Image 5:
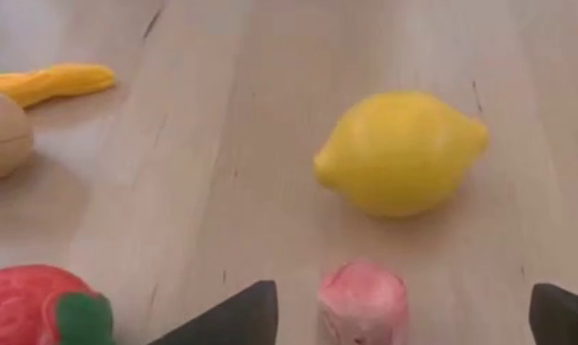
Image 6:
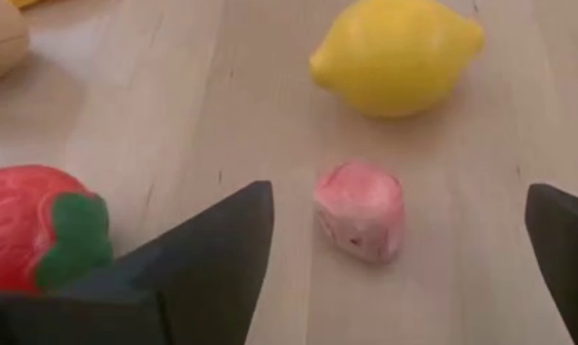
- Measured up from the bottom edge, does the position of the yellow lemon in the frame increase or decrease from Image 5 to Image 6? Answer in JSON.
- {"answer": "increase"}
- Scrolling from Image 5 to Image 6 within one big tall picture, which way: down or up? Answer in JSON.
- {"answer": "down"}
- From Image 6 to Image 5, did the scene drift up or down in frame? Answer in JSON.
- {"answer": "down"}
